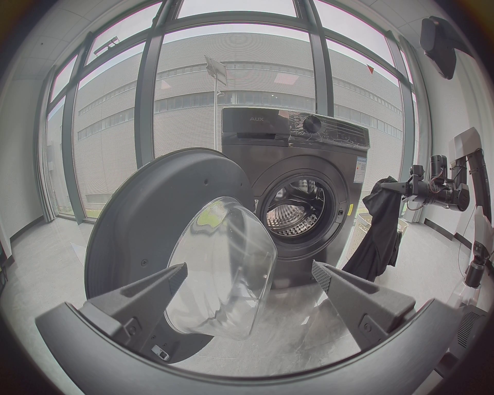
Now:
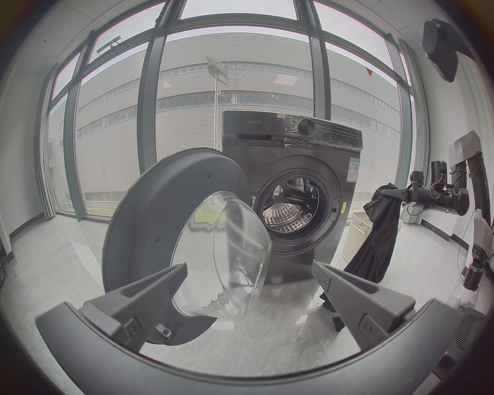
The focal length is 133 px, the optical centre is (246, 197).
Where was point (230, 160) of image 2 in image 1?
[230, 161]
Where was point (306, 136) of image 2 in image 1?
[312, 135]
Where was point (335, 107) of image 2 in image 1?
[335, 106]
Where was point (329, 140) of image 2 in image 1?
[336, 138]
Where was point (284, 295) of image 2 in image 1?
[288, 300]
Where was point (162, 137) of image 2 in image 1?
[161, 139]
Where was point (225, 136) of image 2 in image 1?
[225, 135]
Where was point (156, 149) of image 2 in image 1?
[155, 150]
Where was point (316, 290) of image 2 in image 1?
[320, 294]
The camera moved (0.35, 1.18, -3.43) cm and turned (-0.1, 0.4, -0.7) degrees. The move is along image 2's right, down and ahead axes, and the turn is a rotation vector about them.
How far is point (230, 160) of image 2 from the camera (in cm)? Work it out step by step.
Match in image 1: (230, 161)
Lens distortion: small
Without the rotation = (230, 161) rotated by (0.1, -0.4, 0.7) degrees = (229, 161)
Disparity in x = 229 - 230 = -1 px, too small to triangulate
Estimated depth: about 28.8 cm
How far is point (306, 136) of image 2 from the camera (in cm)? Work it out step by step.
Match in image 1: (312, 135)
Lens distortion: too large to triangulate
Estimated depth: about 43.0 cm
